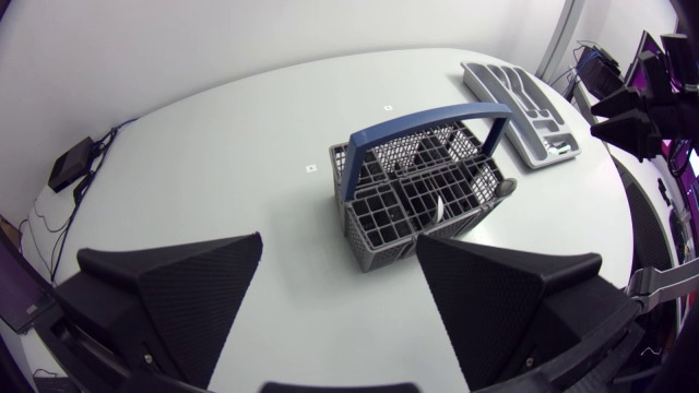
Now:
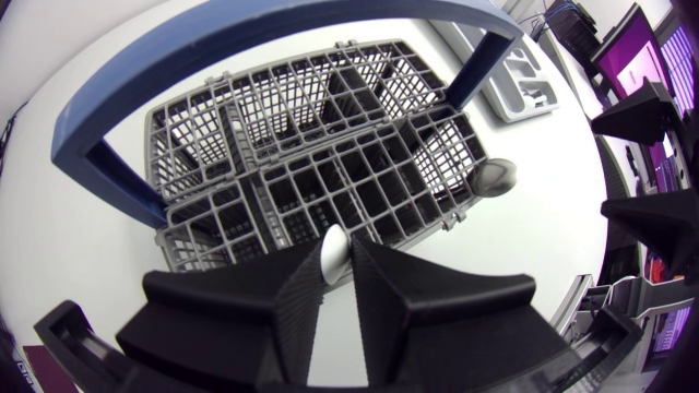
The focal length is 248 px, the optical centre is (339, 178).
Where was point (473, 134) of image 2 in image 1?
[497, 169]
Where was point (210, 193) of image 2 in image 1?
[376, 187]
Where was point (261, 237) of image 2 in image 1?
[401, 206]
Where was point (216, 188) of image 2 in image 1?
[379, 185]
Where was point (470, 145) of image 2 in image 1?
[495, 174]
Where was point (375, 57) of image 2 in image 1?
[444, 129]
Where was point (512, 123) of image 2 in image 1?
[538, 169]
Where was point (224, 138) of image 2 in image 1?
[378, 164]
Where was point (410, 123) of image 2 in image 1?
[464, 163]
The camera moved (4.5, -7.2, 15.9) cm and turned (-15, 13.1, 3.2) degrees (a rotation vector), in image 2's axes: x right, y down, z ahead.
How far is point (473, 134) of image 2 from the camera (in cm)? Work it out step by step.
In image 1: (497, 169)
Lens distortion: too large to triangulate
Estimated depth ≈ 16.5 cm
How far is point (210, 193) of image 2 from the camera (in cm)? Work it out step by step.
In image 1: (376, 187)
Lens distortion: too large to triangulate
Estimated depth ≈ 11.7 cm
